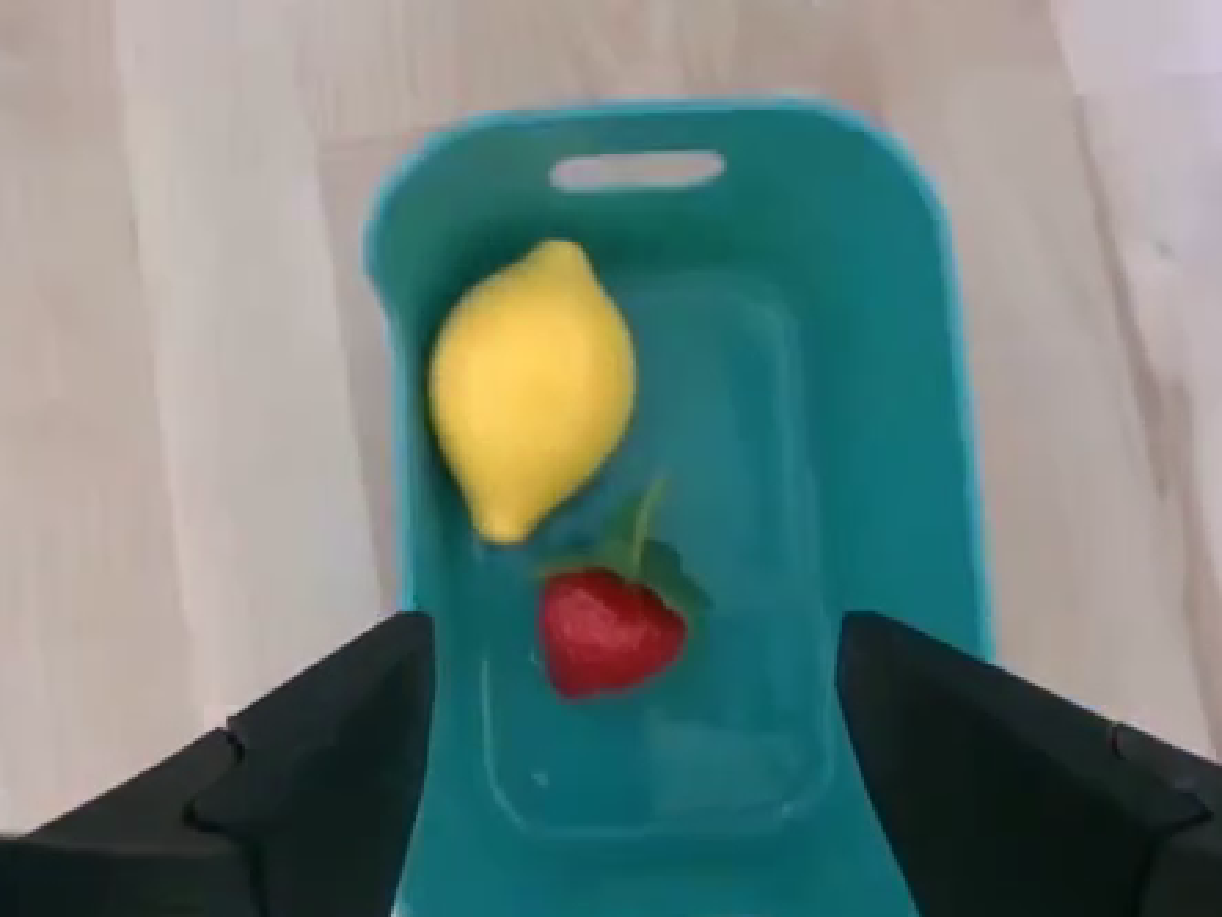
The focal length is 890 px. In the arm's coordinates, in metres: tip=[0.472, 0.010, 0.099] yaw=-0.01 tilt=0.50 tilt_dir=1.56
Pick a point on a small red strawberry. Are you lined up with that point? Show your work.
Small red strawberry: at (620, 604)
Where the gripper would land: (614, 652)
Offset right in the picture: about 0.001 m
Offset up in the picture: about 0.009 m
Picture right, in the arm's axes = (cos(yaw), sin(yaw)) = (cos(-0.01), sin(-0.01)) = (1.000, -0.010)
Picture up, in the arm's axes = (-sin(yaw), cos(yaw)) = (0.010, 1.000)
Move = offset right * picture right + offset up * picture up = 0.001 * (1.000, -0.010) + 0.009 * (0.010, 1.000) = (0.001, 0.009) m
New position = tip + move = (0.472, 0.010) + (0.001, 0.009) = (0.473, 0.019) m
Length of the move = sqrt(0.001^2 + 0.009^2) = 0.009 m
Lined up (within 0.02 m)? 0.009 < 0.02, so yes
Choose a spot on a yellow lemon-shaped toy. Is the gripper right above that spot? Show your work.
Yellow lemon-shaped toy: at (535, 353)
Where the gripper would land: (614, 652)
Offset right in the picture: about -0.017 m
Offset up in the picture: about 0.057 m
Picture right, in the arm's axes = (cos(yaw), sin(yaw)) = (cos(-0.01), sin(-0.01)) = (1.000, -0.010)
Picture up, in the arm's axes = (-sin(yaw), cos(yaw)) = (0.010, 1.000)
Move = offset right * picture right + offset up * picture up = -0.017 * (1.000, -0.010) + 0.057 * (0.010, 1.000) = (-0.016, 0.057) m
New position = tip + move = (0.472, 0.010) + (-0.016, 0.057) = (0.456, 0.067) m
Length of the move = sqrt((-0.016)^2 + 0.057^2) = 0.059 m
Lined up (within 0.02 m)? 0.059 >= 0.02, so no
